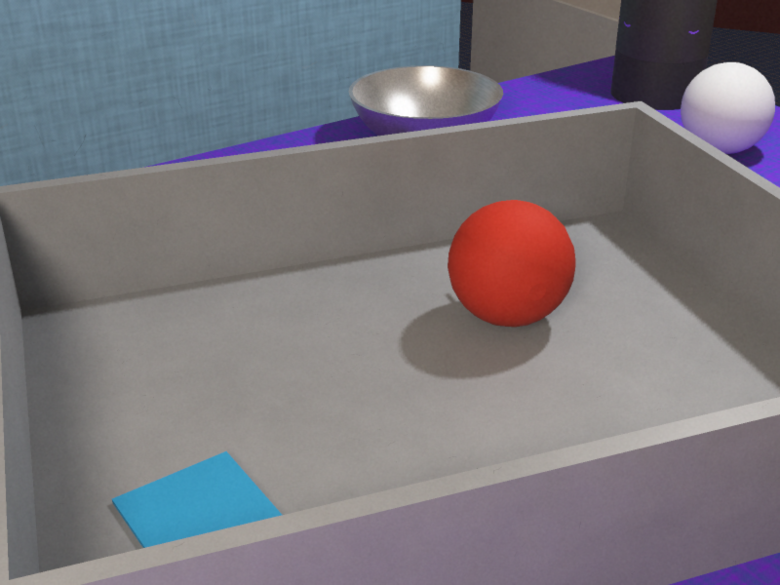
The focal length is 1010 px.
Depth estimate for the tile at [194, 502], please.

43.0 centimetres

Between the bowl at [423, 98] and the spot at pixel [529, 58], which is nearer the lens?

the bowl at [423, 98]

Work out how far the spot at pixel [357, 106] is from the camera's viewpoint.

75.0 centimetres

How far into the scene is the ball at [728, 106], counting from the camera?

72.0 centimetres

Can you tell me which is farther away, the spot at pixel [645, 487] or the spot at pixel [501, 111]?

the spot at pixel [501, 111]

